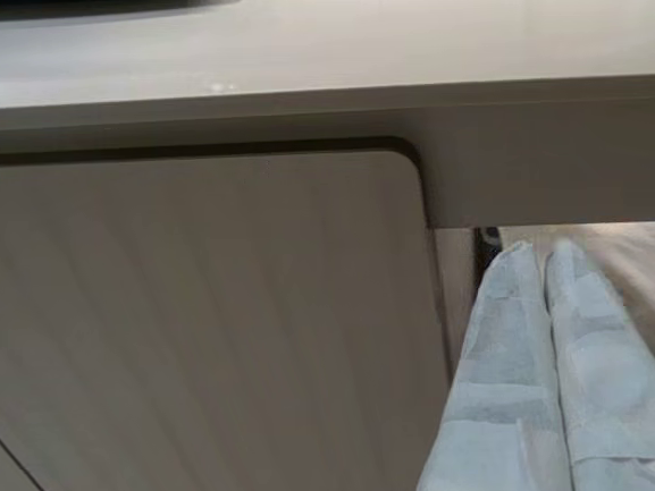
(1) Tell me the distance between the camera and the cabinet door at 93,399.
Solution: Somewhere near 0.648 m.
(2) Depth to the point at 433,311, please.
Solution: 0.513 m or so.
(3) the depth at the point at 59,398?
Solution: That's 0.654 m.
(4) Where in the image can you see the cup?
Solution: The camera can't see the cup from here.
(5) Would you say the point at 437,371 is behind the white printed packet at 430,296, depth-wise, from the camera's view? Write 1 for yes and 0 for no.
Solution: I'd need a view that shows the white printed packet, and this one doesn't.
